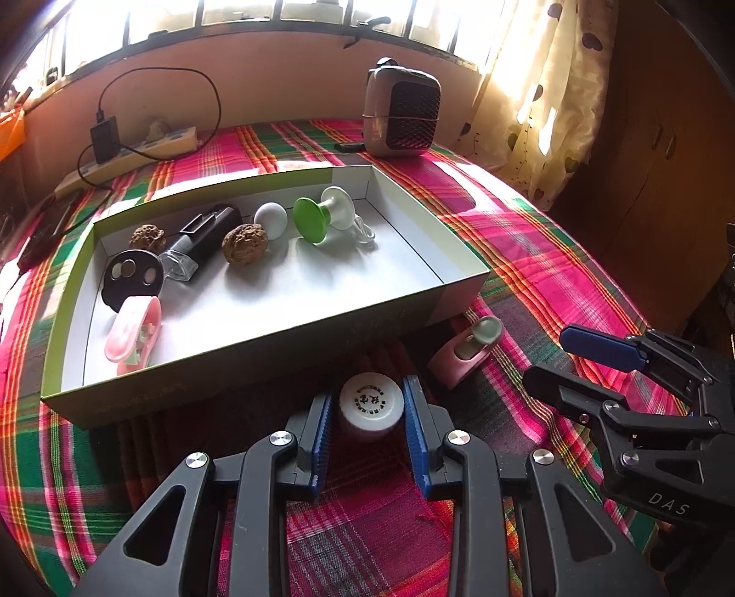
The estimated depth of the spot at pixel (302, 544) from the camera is 0.082 m.
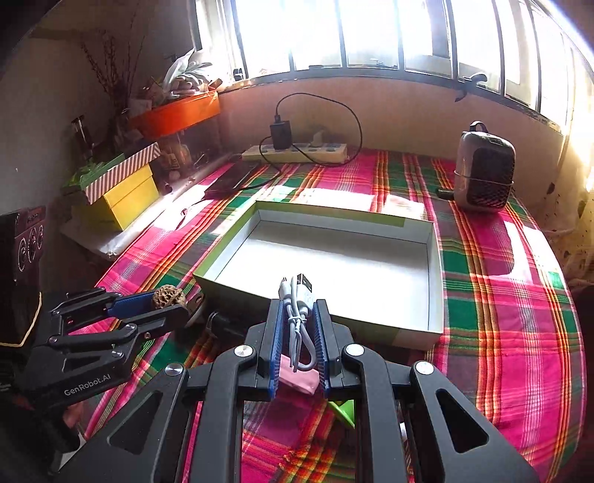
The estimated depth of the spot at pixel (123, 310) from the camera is 0.142 m.
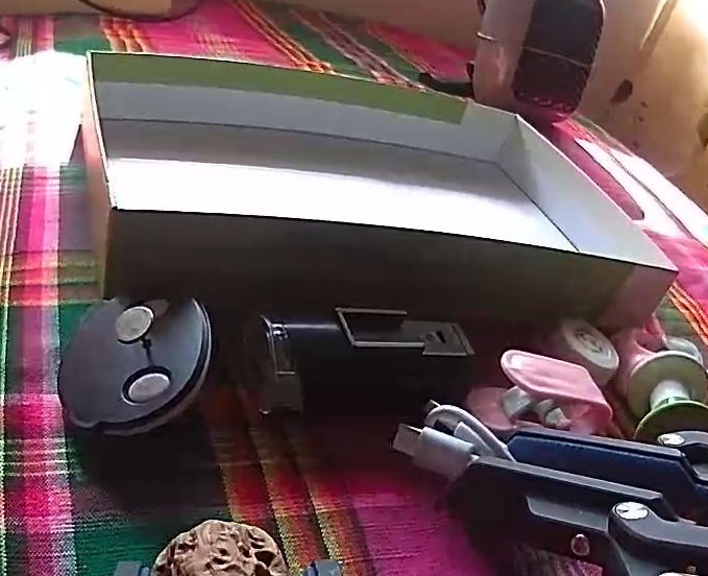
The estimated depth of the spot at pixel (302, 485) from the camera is 0.154 m.
